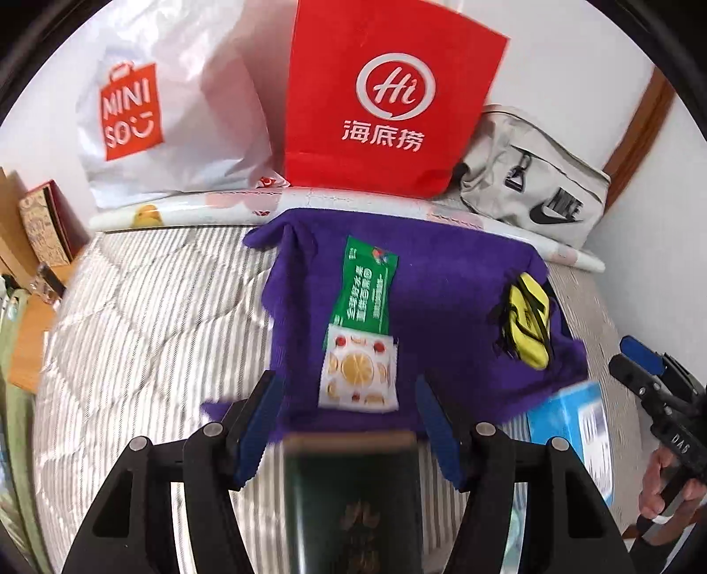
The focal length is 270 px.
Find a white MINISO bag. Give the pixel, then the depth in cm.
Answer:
(168, 115), 15.7 cm

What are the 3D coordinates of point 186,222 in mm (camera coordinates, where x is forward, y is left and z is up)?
(253, 181, 94)

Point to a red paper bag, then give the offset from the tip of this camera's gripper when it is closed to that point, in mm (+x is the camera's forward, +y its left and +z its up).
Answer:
(389, 97), offset (97, -44, 261)

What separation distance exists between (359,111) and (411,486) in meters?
0.340

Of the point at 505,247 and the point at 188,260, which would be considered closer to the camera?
the point at 188,260

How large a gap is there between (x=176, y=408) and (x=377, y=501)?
0.550 feet

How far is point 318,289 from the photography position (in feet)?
0.818

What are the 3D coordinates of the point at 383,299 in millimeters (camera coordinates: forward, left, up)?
(251, -32, 7)

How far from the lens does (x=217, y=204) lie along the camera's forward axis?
0.248m

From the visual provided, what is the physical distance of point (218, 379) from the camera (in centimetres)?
19.7

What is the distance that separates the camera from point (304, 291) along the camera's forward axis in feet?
0.787

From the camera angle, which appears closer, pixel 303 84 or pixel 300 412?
pixel 300 412

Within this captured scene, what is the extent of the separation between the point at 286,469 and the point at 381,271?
201mm

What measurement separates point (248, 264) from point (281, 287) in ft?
0.238

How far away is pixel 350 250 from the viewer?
0.273 meters

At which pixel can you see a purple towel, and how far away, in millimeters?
(442, 309), 267 millimeters

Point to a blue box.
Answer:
[570,424]

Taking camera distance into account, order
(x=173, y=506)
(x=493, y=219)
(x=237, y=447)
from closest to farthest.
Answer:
(x=237, y=447) → (x=173, y=506) → (x=493, y=219)

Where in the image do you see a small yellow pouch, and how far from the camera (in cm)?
(528, 325), 25.3 cm

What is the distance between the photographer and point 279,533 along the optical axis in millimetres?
144

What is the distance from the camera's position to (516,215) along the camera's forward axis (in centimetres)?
33.3

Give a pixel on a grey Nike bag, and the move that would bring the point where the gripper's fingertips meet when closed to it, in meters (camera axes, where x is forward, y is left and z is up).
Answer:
(530, 181), offset (0.168, -0.264, 0.217)

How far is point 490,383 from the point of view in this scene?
0.232m
